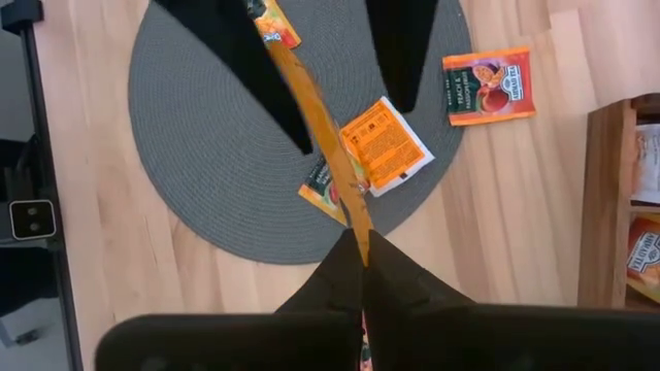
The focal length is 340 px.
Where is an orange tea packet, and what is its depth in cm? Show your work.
Location: (487, 76)
Edges: (445, 92), (530, 81)
Size in the image = √((530 − 445)² + (92 − 81)²) = 86 px
Physical size ≈ 7.5 cm
Depth = focal length × physical size ÷ size in the image = 340 × 7.5 ÷ 86 = 29.7 cm
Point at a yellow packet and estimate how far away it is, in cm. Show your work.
Location: (378, 137)
Edges: (358, 117), (406, 179)
Size in the image = √((406 − 358)² + (179 − 117)²) = 78 px
Physical size ≈ 7.7 cm
Depth = focal length × physical size ÷ size in the image = 340 × 7.7 ÷ 78 = 33.6 cm
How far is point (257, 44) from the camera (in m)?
0.08
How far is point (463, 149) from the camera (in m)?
0.32
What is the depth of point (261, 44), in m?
0.08
